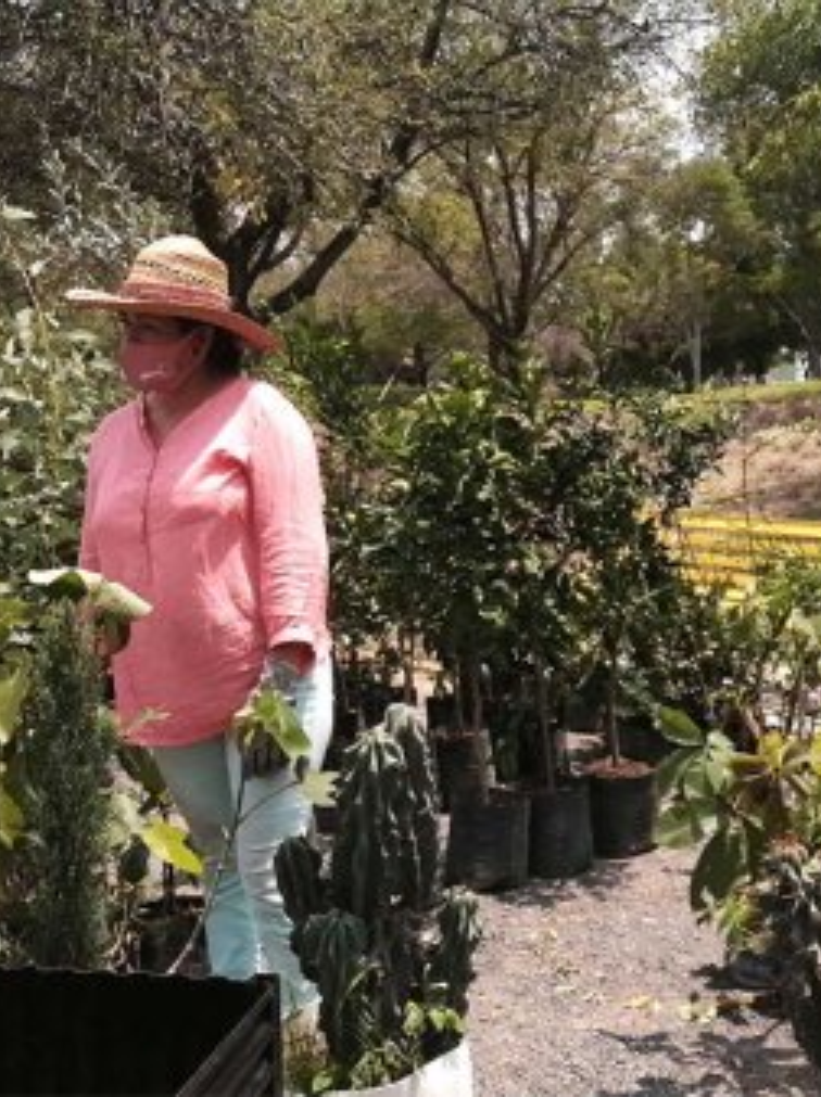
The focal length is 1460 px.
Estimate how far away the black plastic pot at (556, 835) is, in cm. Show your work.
Edges: (560, 783), (560, 879)
True size ~ 31.8 cm
Size in the image = 879 - 783 = 96 px
Distance from the camera = focal length * true size / size in the image = 1460 * 31.8 / 96 = 483.6 cm
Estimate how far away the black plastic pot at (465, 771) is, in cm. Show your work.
Edges: (457, 731), (457, 811)
True size ~ 27.5 cm
Size in the image = 811 - 731 = 80 px
Distance from the camera = focal length * true size / size in the image = 1460 * 27.5 / 80 = 501.9 cm
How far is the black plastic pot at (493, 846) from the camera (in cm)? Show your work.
Edges: (491, 788), (491, 893)
True size ~ 33.6 cm
Size in the image = 893 - 788 = 105 px
Distance from the camera = focal length * true size / size in the image = 1460 * 33.6 / 105 = 467.2 cm
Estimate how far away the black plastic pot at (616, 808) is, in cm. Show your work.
Edges: (620, 759), (620, 859)
True size ~ 34.7 cm
Size in the image = 859 - 759 = 100 px
Distance from the camera = focal length * true size / size in the image = 1460 * 34.7 / 100 = 506.6 cm
